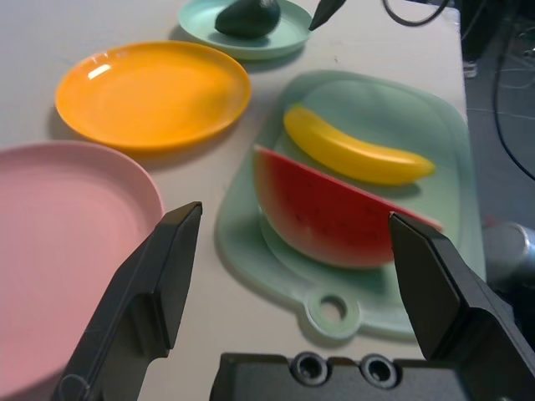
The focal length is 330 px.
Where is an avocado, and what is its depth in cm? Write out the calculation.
Pixel: (247, 18)
Opposite edges: (216, 19), (279, 19)
Apparent span = 279 − 216 = 63 px
Actual span ≈ 8.3 cm
Depth = focal length × actual span ÷ apparent span = 330 × 8.3 ÷ 63 = 43.5 cm
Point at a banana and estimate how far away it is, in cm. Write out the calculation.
Pixel: (366, 162)
Opposite edges: (284, 124), (415, 179)
Apparent span = √((415 − 284)² + (179 − 124)²) = 142 px
Actual span ≈ 12.0 cm
Depth = focal length × actual span ÷ apparent span = 330 × 12.0 ÷ 142 = 27.9 cm
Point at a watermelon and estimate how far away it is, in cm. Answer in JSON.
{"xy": [326, 217], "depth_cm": 20.1}
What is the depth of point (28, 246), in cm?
22.2
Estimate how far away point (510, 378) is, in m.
0.070
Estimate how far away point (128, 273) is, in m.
0.083
